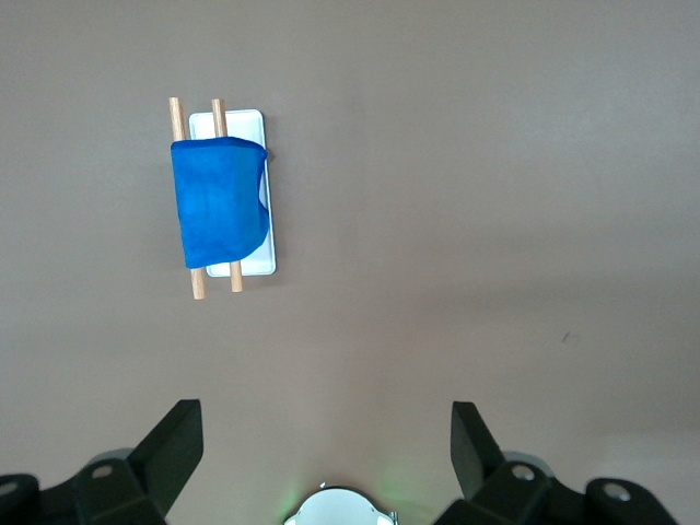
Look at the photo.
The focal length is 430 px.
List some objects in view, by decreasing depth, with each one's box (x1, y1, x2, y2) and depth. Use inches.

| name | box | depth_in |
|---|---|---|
| white tray | [189, 109, 276, 277] | 24.1 |
| blue cloth | [171, 137, 269, 269] | 20.5 |
| wooden stick | [212, 98, 243, 292] | 20.1 |
| wooden stick | [170, 97, 206, 300] | 19.7 |

